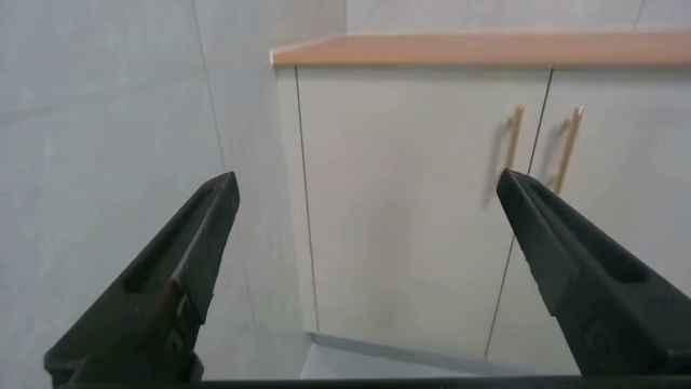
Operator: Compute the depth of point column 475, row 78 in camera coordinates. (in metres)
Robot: Estimated at 0.516 m.
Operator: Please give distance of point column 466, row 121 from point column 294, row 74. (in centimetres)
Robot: Approximately 29.3 cm.
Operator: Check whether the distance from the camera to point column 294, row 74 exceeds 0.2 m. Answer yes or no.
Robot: yes
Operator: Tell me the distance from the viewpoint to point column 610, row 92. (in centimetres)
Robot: 48.5 cm, roughly.
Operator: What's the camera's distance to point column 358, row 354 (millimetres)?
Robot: 929 mm or so.
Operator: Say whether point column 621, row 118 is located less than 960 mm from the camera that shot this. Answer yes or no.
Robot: yes
